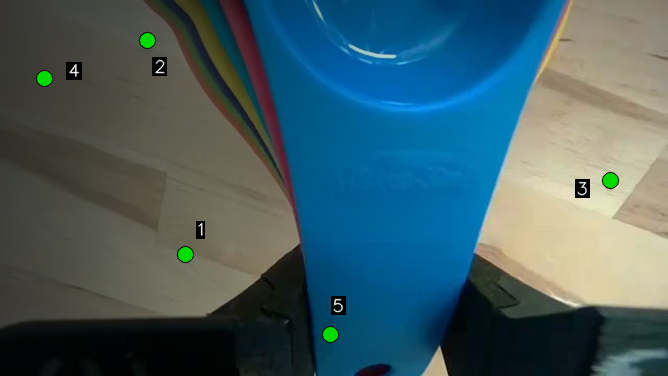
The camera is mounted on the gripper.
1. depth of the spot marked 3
13.9 cm.
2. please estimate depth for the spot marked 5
8.2 cm.
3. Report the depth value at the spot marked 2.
13.2 cm.
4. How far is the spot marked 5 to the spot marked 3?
13.3 cm.
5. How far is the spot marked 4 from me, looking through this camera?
14.0 cm.
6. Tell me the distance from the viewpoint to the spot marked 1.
16.7 cm.
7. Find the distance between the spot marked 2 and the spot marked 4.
5.1 cm.
